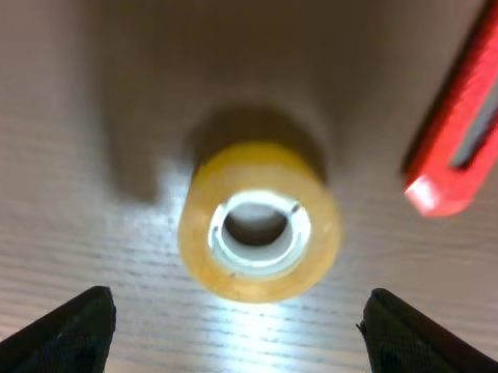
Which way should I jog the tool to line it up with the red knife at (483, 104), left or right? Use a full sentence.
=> The red knife at (483, 104) is positioned to the gripper's right.
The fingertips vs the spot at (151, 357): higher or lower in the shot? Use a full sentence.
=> In the shot, the fingertips appear higher than the spot at (151, 357).
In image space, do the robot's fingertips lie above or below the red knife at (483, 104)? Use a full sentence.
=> The robot's fingertips appear below the red knife at (483, 104) in the picture.
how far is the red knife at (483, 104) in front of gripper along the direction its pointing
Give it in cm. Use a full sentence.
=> The gripper's remaining advance to be level with the red knife at (483, 104) is 4.2 cm.
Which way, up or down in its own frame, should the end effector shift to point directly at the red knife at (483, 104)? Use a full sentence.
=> For pointing at the red knife at (483, 104), the required vertical shift in the gripper's frame is up.
